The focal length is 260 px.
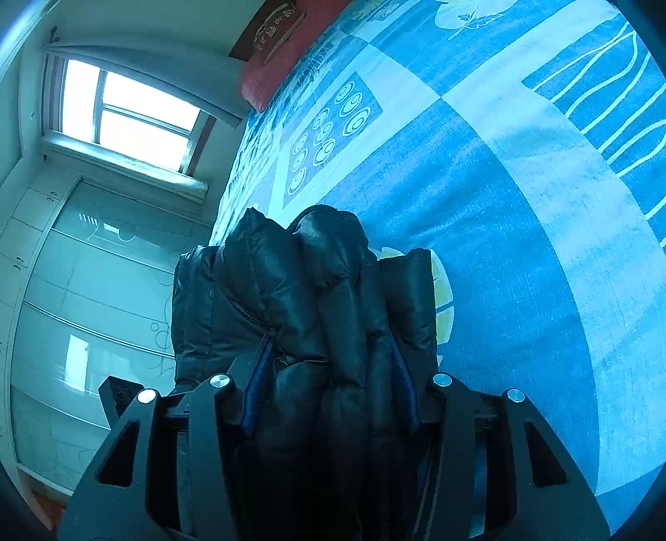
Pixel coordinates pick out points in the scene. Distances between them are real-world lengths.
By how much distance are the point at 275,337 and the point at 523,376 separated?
9.8cm

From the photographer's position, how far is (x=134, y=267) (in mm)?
1716

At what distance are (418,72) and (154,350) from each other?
2.215 metres

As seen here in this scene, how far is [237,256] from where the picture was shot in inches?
4.42

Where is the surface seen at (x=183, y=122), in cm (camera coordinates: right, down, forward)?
(-121.1, -119.4, 155.9)

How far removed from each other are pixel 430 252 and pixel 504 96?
0.097m

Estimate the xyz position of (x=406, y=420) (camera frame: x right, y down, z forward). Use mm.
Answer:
(23, 47, 70)

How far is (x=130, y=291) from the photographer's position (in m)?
1.628

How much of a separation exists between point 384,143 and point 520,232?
0.122 m

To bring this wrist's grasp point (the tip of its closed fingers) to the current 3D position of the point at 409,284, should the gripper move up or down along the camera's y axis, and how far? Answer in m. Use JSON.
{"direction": "up", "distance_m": 0.030}

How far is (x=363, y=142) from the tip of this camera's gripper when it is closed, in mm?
157

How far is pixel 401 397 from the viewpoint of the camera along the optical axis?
78mm

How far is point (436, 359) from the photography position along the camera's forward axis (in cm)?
10.3

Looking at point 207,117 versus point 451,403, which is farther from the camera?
point 207,117

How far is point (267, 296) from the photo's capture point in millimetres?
104

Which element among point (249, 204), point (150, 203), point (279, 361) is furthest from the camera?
point (150, 203)

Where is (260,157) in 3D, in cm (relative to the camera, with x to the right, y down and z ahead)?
(-17.6, -27.3, 55.8)

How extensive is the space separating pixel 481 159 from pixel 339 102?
0.219m

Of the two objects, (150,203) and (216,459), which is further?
(150,203)

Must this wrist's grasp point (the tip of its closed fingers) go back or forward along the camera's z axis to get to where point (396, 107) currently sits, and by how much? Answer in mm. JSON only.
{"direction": "forward", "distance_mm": 38}

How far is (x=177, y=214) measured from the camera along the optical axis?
2.155 meters

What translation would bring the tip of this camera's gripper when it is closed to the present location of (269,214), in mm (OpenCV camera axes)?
(-85, -110, 192)

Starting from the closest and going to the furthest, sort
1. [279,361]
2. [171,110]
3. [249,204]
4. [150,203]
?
[279,361]
[249,204]
[171,110]
[150,203]

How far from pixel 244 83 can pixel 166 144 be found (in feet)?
3.786

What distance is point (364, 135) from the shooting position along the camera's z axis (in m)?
0.193

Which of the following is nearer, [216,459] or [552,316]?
[216,459]

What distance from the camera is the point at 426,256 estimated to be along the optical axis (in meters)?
0.121
